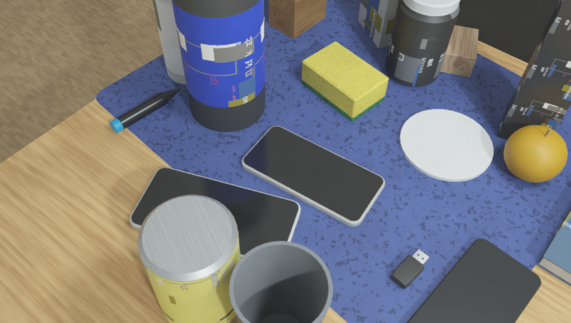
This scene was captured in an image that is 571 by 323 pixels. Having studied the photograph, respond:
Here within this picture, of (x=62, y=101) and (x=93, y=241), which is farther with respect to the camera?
(x=62, y=101)

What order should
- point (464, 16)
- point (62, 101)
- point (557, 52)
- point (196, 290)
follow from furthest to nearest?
point (62, 101) > point (464, 16) > point (557, 52) > point (196, 290)

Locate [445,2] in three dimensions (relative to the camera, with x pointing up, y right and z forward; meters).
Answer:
(0.167, 0.168, 0.563)

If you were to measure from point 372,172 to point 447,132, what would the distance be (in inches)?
4.31

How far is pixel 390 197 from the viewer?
552 millimetres

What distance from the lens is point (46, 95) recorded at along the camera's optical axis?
1.59 m

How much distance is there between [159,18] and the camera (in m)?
0.58

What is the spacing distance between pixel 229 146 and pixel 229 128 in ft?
0.07

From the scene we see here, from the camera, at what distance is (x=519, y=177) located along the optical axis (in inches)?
21.92

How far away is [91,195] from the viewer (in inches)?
21.56

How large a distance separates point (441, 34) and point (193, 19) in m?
0.27

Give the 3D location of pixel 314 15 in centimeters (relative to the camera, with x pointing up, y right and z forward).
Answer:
(19.4, 3.8, 71.2)

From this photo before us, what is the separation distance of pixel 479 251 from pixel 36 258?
416 mm

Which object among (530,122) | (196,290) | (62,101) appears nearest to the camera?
(196,290)

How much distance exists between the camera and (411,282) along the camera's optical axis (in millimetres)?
485

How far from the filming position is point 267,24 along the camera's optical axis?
72.5cm

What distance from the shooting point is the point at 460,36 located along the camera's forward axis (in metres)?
0.67

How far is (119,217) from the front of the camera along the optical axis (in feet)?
1.74

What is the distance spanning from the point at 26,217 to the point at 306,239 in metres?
0.28

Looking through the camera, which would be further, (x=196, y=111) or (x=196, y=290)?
(x=196, y=111)

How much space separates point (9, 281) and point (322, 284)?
294 mm

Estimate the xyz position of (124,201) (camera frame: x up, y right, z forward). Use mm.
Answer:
(-41, -164, 544)

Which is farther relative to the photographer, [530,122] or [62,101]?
[62,101]
